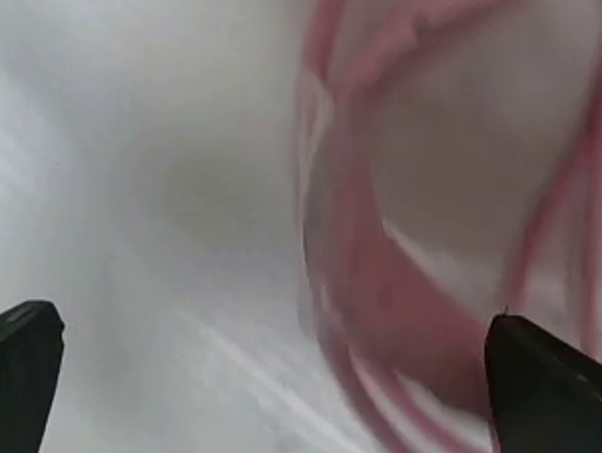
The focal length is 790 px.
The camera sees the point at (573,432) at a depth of 10 cm.
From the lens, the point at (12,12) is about 16 cm away.
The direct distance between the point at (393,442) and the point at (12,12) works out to 15 cm.
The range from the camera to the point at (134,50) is 17 cm.
